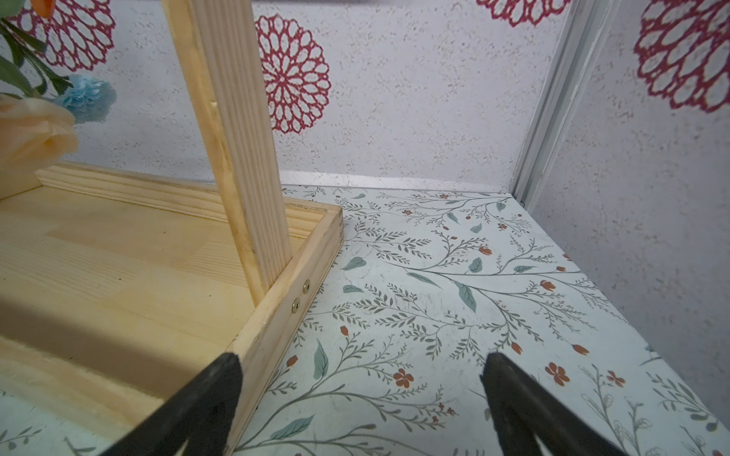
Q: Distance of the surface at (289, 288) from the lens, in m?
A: The depth is 0.216 m.
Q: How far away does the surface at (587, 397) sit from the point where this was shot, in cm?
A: Maybe 20.2 cm.
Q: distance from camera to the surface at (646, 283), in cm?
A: 29.1 cm from the camera.
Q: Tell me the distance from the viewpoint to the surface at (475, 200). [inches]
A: The camera is 18.5 in from the surface at (475, 200).
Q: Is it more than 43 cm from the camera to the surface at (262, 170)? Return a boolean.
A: False
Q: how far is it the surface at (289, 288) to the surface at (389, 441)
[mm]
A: 126 mm or so.
